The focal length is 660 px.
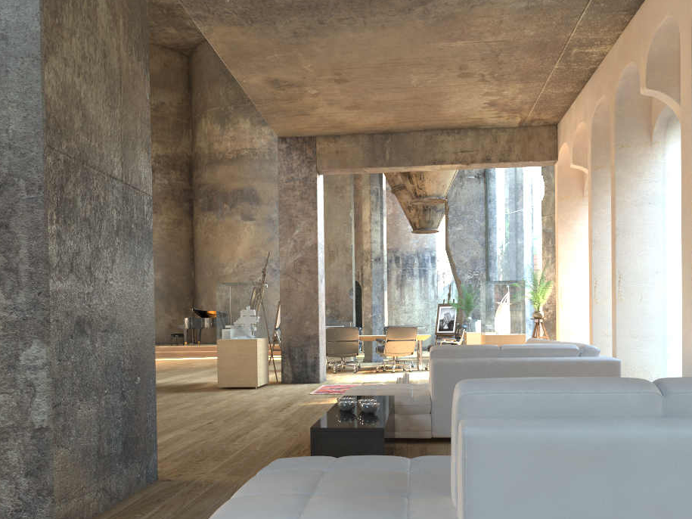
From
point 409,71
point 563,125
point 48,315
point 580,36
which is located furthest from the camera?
point 563,125

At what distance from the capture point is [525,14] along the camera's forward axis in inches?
265

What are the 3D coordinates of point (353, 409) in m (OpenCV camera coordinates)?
(0.05, 0.90, 3.93)

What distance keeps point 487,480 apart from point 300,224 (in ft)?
29.8

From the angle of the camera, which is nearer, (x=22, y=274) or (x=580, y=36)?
(x=22, y=274)

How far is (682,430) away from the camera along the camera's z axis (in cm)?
154

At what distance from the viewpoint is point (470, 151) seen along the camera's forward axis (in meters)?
10.4

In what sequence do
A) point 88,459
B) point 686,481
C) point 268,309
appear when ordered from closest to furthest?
point 686,481, point 88,459, point 268,309

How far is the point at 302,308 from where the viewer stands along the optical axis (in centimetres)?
1039

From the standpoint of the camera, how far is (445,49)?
7.50m

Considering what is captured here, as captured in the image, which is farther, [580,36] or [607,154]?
[607,154]

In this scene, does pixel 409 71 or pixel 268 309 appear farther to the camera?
pixel 268 309

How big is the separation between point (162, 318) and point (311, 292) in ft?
52.8

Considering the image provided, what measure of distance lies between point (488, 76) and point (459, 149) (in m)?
2.16

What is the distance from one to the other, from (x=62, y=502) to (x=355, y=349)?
9.86m

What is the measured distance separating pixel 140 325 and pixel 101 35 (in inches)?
57.6

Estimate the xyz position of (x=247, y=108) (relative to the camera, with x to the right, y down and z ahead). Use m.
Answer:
(-3.56, -5.40, 24.89)

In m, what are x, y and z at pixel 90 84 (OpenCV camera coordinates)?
(-1.20, -0.81, 3.24)

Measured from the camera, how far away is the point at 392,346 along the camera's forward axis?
12.3 metres

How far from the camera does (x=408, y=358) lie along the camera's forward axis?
1772 cm

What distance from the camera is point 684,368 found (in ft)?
17.3

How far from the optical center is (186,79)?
26946 mm

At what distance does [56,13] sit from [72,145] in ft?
1.77
